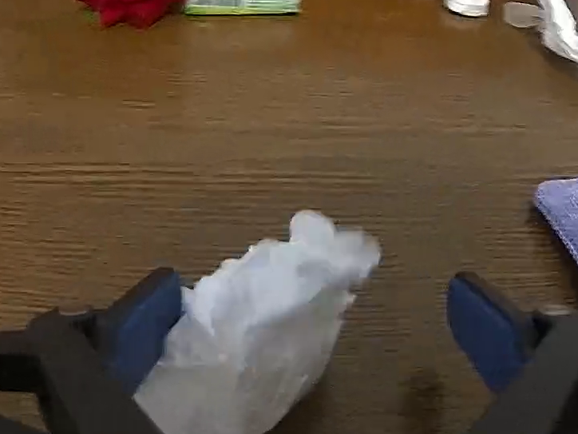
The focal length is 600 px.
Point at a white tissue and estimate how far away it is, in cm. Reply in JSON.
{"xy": [251, 340], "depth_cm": 12.2}
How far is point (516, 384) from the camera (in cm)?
7.5
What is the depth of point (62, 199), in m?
0.20
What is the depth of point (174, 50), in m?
0.29
